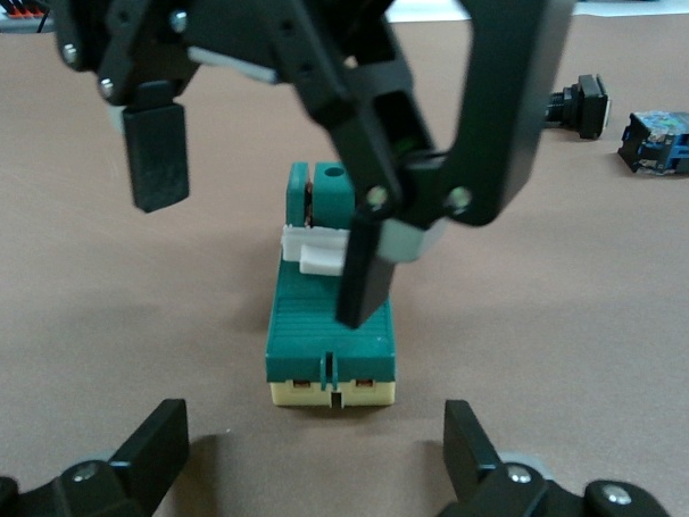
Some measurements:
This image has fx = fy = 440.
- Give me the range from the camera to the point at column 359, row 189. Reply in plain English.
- Estimated at 4.4 inches.
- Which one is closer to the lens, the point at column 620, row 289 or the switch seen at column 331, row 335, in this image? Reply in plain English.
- It looks like the switch seen at column 331, row 335 is nearer.
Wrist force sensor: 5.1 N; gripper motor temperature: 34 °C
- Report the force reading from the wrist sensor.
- 5.1 N
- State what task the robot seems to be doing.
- A robot gripper seems to be reaching for the white handle of a switch to operate it.
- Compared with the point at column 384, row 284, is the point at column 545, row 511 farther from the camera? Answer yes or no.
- No
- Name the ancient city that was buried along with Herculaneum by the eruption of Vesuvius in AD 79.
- Pompeii
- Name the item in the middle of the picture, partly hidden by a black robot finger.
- a green knife switch
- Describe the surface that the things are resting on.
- a flat, plain brownish tabletop
